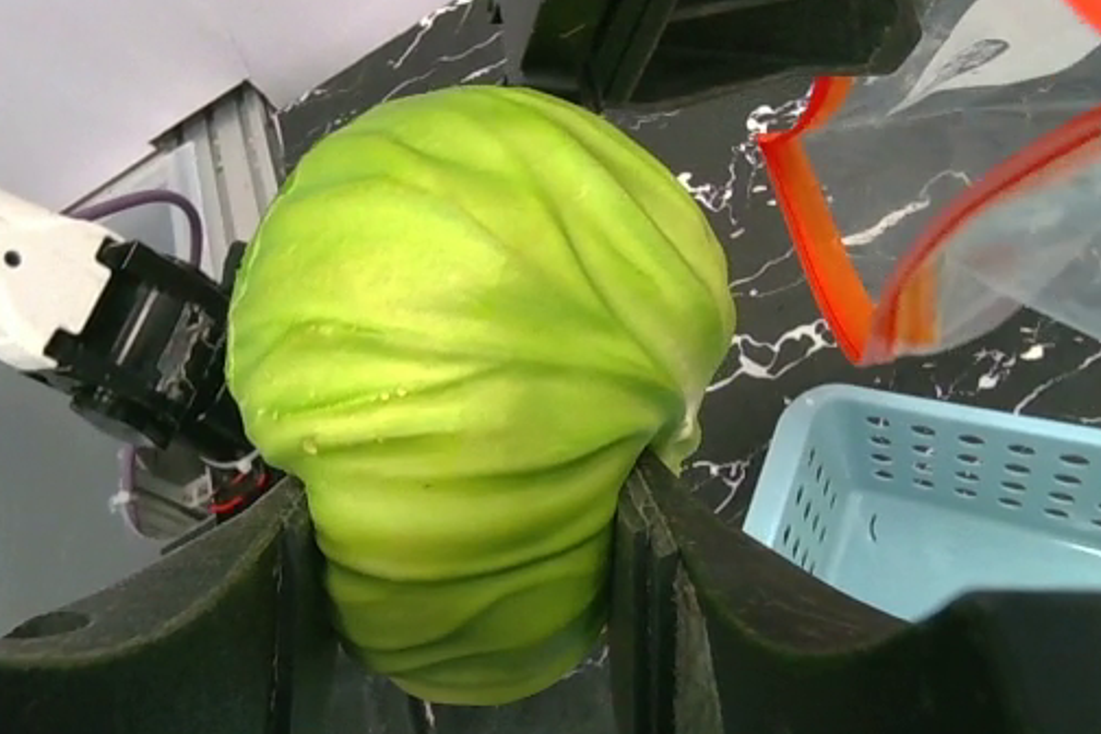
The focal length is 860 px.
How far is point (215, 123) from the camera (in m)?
0.679
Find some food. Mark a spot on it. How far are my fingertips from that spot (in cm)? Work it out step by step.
Where the fingertips would meet: pixel (485, 461), depth ≈ 14.9 cm
Food: pixel (479, 311), depth ≈ 10.6 cm
Ahead = object depth - fingertip depth = 10.6 - 14.9 = -4.3 cm
Right of the fingertips ≈ 0.2 cm
Down from the fingertips ≈ -2.3 cm
Distance = sqrt(ahead^2 + right^2 + down^2) = sqrt((-4.3)^2 + 0.2^2 + (-2.3)^2) = 4.9 cm
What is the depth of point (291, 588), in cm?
9.6
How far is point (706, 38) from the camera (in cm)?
17.0
